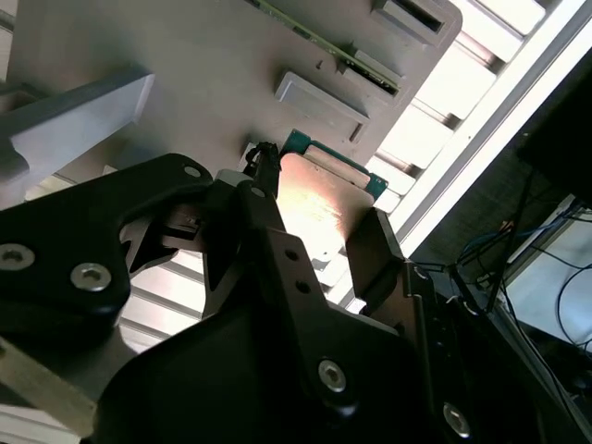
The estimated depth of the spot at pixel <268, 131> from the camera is 9.2 inches.
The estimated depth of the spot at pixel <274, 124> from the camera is 9.0 inches.
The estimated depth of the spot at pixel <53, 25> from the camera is 8.0 inches.
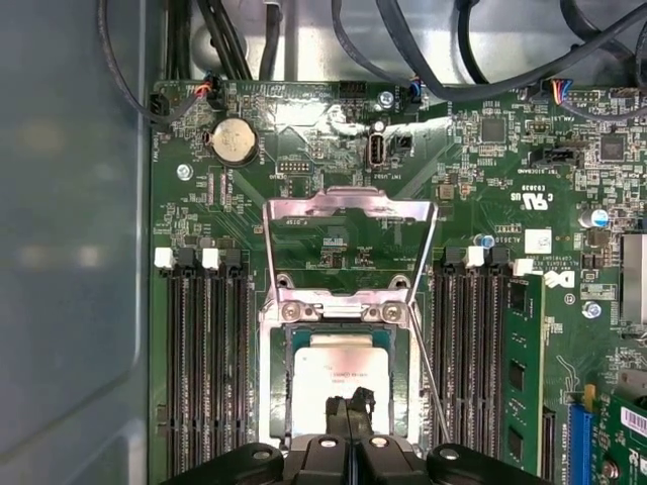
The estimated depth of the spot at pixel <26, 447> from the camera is 4.5 inches.
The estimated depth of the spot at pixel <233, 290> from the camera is 7.4 inches.
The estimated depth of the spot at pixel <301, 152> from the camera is 7.5 inches.
